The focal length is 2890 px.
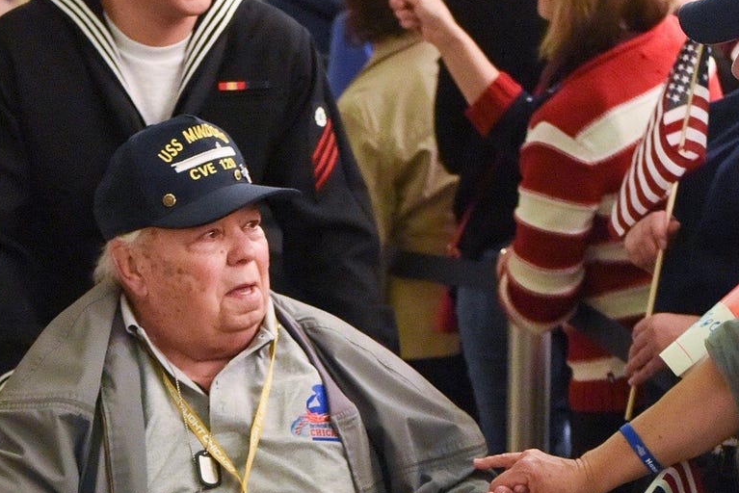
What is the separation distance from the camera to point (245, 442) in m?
5.54

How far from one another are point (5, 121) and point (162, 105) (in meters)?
0.35

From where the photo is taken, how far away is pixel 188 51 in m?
6.22

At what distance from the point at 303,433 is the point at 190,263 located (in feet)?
1.30

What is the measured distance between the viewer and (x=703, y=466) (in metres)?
5.92

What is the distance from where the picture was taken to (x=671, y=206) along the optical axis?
249 inches

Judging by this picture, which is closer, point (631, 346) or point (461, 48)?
point (631, 346)

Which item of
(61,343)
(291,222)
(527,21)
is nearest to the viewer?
(61,343)

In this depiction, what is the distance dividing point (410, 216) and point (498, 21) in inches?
39.0

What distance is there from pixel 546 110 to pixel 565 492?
1.57 metres

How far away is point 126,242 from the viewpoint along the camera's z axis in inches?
223

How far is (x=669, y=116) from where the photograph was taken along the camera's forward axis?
6.14 meters

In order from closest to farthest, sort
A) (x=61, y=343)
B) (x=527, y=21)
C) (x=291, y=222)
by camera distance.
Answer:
(x=61, y=343) → (x=291, y=222) → (x=527, y=21)

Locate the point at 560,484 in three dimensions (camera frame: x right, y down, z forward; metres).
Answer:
(0.35, 0.43, 5.27)

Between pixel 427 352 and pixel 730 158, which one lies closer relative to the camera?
pixel 730 158

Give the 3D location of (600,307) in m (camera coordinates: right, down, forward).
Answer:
(0.55, 0.15, 6.89)

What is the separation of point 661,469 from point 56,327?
1196mm

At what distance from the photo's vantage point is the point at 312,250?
654 cm

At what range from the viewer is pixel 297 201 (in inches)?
253

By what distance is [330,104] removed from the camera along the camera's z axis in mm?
6589

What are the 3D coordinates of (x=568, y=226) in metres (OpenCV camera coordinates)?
(0.46, -0.05, 6.61)

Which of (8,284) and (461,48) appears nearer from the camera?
(8,284)

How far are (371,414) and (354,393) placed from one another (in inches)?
2.5
